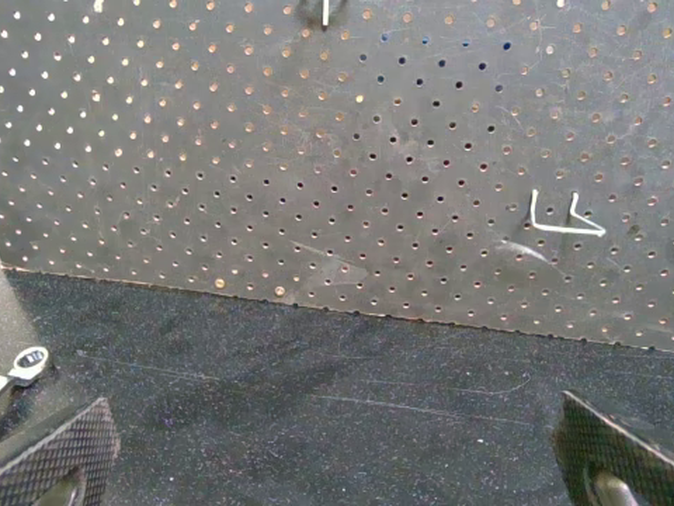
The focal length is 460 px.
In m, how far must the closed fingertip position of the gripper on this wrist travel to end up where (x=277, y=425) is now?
0.199

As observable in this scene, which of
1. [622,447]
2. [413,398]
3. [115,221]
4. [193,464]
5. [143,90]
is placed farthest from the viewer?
[115,221]

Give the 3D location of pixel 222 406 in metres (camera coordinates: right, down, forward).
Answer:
(-0.073, 0.099, 0.288)

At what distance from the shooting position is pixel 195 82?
0.319 metres

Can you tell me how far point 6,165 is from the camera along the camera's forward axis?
0.363 metres

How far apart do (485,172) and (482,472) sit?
19.3 centimetres

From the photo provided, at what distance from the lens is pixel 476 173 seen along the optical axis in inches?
12.66

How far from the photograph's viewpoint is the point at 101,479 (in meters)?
0.094

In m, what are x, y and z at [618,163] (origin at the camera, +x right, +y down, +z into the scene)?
(0.188, -0.060, 0.308)

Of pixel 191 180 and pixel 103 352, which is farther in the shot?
pixel 191 180

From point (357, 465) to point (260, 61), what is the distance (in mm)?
264

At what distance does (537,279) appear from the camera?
34.9 cm

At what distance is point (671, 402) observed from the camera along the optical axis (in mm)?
316

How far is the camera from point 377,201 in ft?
1.112

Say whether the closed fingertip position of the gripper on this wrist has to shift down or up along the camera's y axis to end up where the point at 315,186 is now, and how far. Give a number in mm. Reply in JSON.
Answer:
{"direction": "up", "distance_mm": 86}

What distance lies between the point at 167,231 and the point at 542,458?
0.312 m

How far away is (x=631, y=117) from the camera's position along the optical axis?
0.971 ft

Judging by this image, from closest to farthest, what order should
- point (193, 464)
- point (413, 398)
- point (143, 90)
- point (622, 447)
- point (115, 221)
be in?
point (622, 447) → point (193, 464) → point (413, 398) → point (143, 90) → point (115, 221)

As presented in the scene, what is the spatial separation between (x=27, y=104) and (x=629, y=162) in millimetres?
437

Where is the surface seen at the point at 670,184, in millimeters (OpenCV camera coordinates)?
(224, -46, 310)

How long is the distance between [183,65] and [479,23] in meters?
0.199

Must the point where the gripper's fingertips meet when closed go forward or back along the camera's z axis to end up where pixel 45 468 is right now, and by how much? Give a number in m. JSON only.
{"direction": "back", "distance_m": 0.018}

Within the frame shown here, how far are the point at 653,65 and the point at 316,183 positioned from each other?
22.6cm

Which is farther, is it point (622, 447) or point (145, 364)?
point (145, 364)

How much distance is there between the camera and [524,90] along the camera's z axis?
0.296 metres

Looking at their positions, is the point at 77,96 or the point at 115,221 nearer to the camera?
the point at 77,96

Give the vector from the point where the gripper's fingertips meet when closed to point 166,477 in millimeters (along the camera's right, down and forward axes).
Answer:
(-91, 87, 149)
